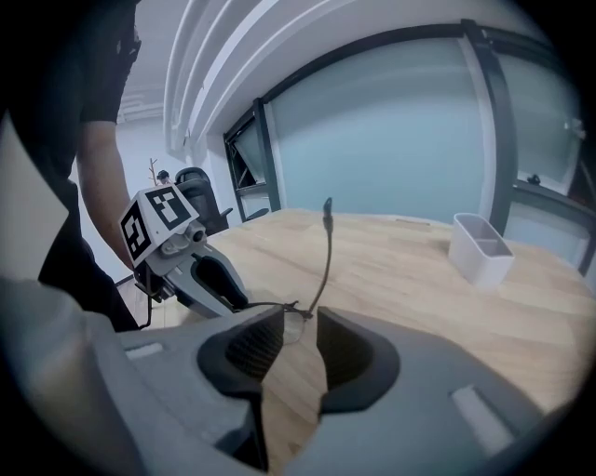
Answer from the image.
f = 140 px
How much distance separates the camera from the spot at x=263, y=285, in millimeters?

248 mm

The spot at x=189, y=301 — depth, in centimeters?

13.1 cm

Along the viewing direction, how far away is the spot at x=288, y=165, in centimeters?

127.5 cm

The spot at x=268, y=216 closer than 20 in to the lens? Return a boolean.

false

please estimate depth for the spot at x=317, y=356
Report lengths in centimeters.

12.5 cm

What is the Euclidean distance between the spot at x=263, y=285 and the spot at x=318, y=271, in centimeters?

10.8 cm

